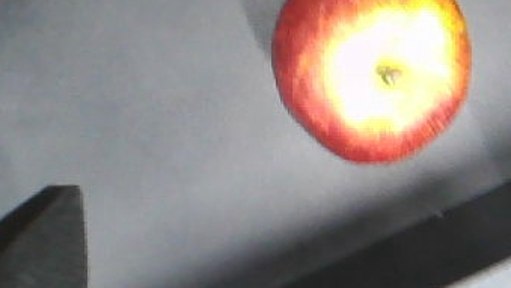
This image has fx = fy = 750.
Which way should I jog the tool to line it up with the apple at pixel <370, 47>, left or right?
right

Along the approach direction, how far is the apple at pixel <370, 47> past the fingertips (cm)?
12.1

